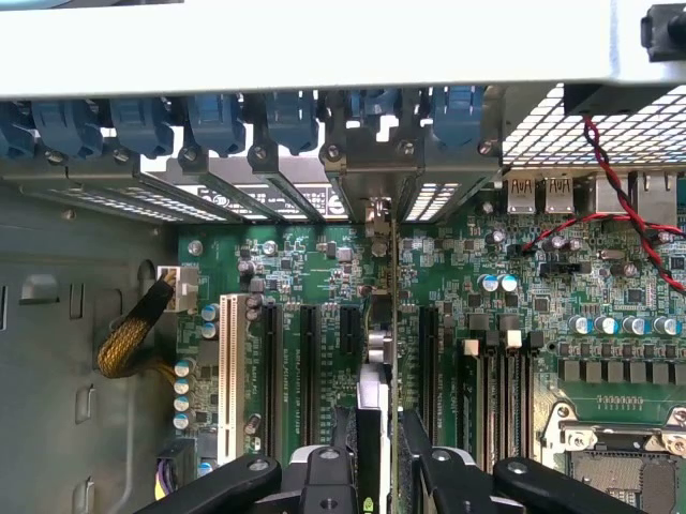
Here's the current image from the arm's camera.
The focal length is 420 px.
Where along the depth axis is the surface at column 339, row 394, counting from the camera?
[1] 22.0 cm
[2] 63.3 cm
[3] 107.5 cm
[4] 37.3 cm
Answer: 1
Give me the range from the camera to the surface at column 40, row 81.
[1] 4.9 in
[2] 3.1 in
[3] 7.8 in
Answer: 2
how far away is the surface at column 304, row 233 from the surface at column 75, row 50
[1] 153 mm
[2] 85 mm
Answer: 1
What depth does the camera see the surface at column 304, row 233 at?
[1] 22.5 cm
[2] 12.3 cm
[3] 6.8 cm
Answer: 1
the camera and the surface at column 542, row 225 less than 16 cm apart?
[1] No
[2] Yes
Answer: 1
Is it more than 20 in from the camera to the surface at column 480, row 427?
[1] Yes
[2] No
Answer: 2
